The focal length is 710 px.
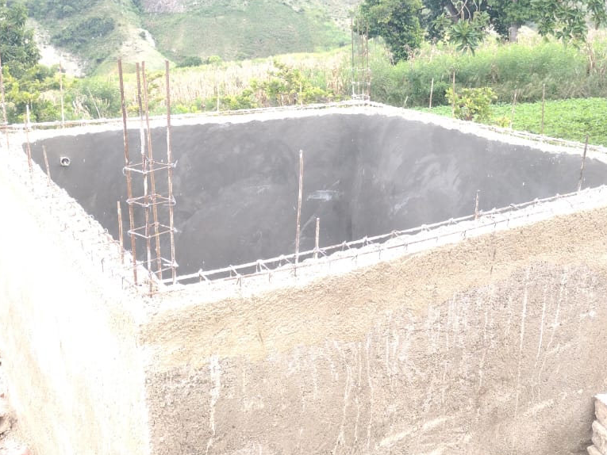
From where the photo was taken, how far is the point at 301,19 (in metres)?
36.9

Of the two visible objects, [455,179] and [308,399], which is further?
[455,179]

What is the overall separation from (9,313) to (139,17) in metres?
33.5

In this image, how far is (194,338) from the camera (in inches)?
79.1

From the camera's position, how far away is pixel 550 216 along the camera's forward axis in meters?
2.83

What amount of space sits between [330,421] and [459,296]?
0.66m

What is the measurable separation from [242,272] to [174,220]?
77 cm

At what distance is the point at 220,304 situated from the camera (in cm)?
203

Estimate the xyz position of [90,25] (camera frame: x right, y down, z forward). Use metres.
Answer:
(-9.56, -9.08, 31.53)

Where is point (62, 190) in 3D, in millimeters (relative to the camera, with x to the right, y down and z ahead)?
(-1035, -160, 3044)

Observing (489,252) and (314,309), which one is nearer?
(314,309)

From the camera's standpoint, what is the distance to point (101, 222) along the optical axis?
4.47 metres

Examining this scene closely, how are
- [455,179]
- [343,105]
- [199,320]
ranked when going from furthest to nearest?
[343,105] > [455,179] > [199,320]

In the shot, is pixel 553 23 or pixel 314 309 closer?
pixel 314 309

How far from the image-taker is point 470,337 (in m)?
2.71

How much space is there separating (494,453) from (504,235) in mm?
972

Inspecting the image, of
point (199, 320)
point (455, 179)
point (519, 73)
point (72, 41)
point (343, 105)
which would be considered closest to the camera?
point (199, 320)

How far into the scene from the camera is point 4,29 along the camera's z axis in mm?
13247

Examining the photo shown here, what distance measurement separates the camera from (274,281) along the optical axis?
2156mm

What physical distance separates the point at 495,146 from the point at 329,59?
10576 mm

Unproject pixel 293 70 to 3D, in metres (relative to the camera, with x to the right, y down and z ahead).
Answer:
(-0.14, -2.30, 10.21)

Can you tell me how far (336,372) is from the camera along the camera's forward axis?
2.36 meters

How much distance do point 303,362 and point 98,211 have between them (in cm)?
259
